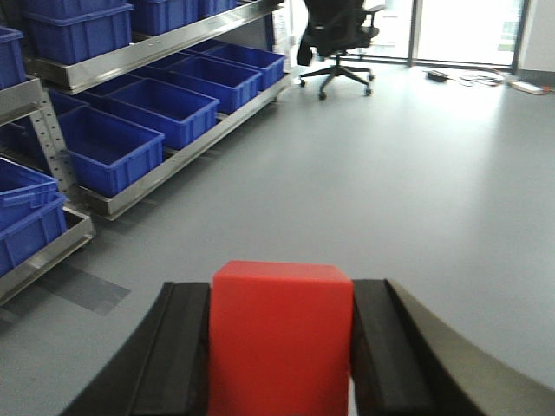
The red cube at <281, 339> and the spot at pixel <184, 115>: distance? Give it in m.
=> 2.38 m
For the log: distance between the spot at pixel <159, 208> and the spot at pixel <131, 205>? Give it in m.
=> 0.15 m
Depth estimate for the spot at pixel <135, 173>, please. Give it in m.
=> 1.88 m
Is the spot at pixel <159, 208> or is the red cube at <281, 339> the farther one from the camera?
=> the spot at pixel <159, 208>
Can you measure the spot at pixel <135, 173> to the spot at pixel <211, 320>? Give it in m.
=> 1.89 m
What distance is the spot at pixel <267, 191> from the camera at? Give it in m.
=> 2.11 m
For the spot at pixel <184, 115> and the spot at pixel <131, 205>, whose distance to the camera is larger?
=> the spot at pixel <184, 115>
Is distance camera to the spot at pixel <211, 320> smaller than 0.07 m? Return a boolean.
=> false
